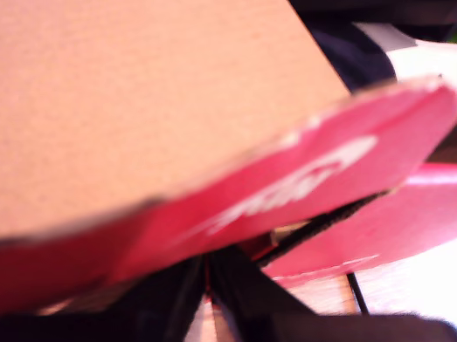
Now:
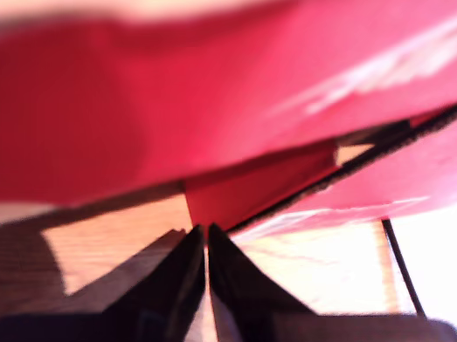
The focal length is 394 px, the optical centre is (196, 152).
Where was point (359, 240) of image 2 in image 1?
[325, 297]
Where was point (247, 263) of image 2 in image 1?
on the gripper
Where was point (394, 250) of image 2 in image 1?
[360, 304]
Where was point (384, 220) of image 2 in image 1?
[348, 274]
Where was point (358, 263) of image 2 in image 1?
hidden
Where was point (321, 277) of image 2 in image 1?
hidden
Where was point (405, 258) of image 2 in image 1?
[371, 311]
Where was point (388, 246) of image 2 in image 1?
[354, 300]
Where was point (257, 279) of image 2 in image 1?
on the gripper
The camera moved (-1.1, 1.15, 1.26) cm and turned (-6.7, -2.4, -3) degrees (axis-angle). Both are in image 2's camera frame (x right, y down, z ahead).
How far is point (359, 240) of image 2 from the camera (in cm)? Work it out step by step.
Same point in image 1: (325, 297)
Lens distortion: small
Corrected for the turn = (325, 297) rotated by (6.7, 2.4, 3) degrees = (332, 255)
Parallax in x = 332 - 359 = -27 px
Pixels from centre = 332 - 196 = 136 px
Depth = (focal length · move right - pixels from centre · move ahead) / parallax = (394 · (-1.1) - 136 · 1.26) / (-27) = (-433.4 - 171.36) / (-27) = -604.76 / (-27) = 22.4 cm
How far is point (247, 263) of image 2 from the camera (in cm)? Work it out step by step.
Same point in image 1: it moves with the camera, so can't triangulate
Estimated depth ≈ 10.0 cm
